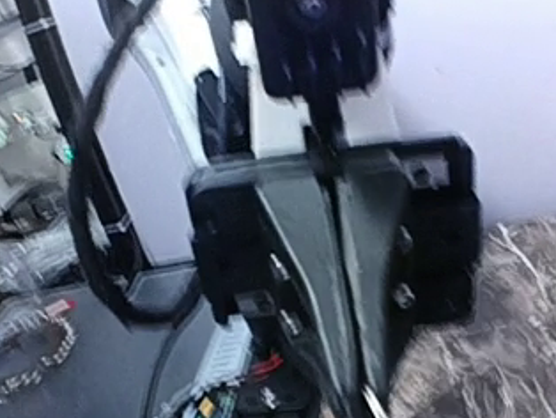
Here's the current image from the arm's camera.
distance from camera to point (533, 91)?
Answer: 0.645 metres
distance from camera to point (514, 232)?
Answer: 0.650 metres
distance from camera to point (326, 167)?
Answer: 0.193 metres
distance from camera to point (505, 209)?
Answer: 0.711 metres
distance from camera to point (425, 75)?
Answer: 0.661 metres
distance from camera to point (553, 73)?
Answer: 0.633 metres
